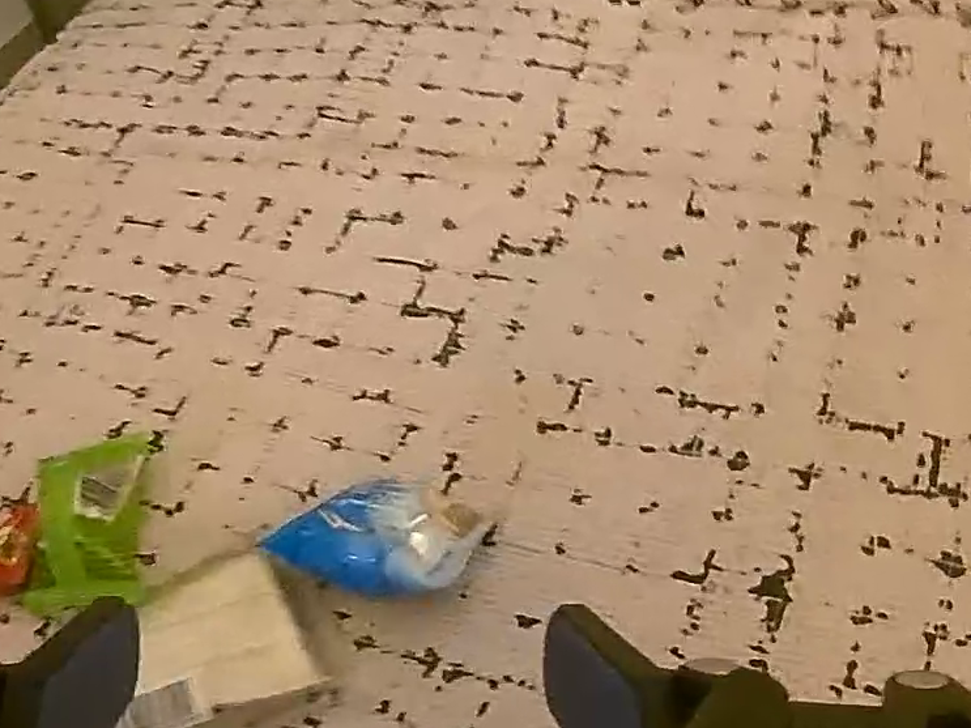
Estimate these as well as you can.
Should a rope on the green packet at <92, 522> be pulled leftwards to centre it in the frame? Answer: no
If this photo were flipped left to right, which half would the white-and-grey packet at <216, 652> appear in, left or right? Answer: right
